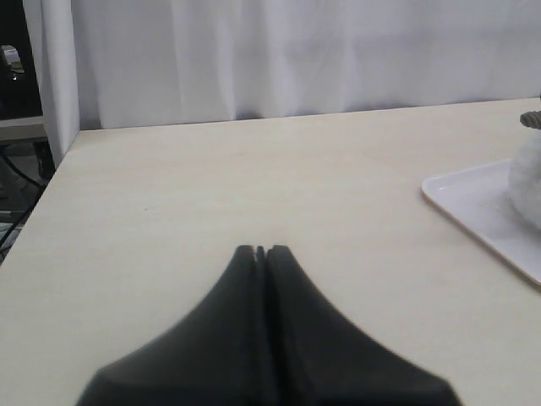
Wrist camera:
The surface at (259,179) is at a depth of 52.7 cm.
In camera coordinates, the surface at (161,304) has a depth of 35.8 cm.
The camera depth at the surface at (418,238) is 41.3 cm.
The surface at (327,176) and the surface at (140,293) are 26.5 cm apart.
